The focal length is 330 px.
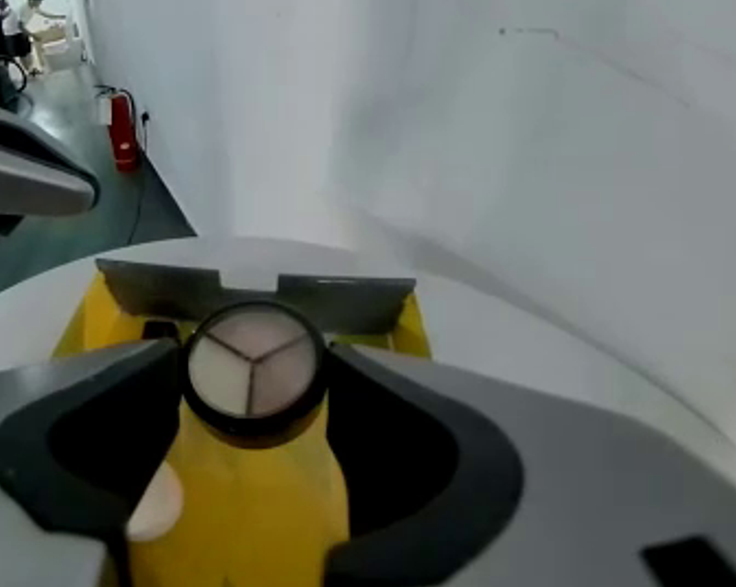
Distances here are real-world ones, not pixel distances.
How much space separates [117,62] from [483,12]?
200.4cm

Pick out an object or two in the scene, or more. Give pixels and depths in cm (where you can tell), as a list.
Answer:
- open yellow box (217, 572)
- round makeup compact (253, 369): 10.4 cm

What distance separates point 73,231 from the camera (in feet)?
3.530

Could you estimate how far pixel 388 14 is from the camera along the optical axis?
24.6 cm

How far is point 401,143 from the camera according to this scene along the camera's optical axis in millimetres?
325

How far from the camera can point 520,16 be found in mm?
190

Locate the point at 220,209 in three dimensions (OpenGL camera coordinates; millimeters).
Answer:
(-392, 215, -809)

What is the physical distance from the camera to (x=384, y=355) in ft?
0.334

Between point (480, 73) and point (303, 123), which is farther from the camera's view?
point (303, 123)

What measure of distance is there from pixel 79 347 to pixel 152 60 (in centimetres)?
111.3

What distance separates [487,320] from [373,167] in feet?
0.676

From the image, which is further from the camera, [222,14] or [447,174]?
[222,14]

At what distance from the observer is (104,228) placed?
1129mm

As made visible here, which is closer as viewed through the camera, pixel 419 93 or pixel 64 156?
pixel 64 156

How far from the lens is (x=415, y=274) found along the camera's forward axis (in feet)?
0.957

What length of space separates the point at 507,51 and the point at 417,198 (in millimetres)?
169

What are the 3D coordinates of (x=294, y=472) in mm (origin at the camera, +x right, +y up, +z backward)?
(-34, -98, -179)

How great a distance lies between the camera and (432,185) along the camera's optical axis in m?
0.328
